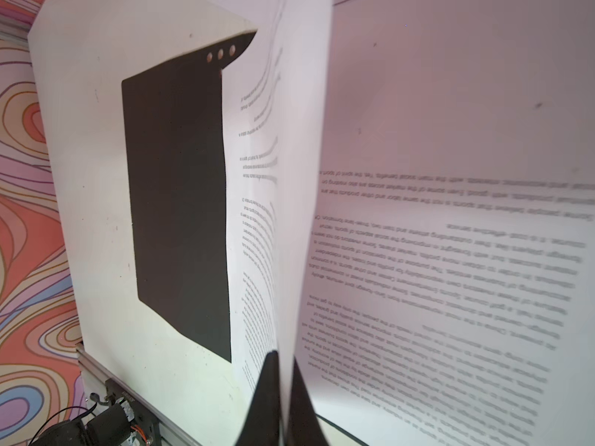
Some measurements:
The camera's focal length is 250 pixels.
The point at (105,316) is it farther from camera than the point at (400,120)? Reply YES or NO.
YES.
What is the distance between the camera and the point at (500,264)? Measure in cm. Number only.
14.8
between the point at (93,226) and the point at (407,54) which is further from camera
point at (93,226)
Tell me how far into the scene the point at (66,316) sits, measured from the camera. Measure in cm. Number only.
60.2
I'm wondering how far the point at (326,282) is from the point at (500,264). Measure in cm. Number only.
10.8
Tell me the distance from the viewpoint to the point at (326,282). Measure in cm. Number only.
20.4
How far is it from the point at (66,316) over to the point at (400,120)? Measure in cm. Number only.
85.0
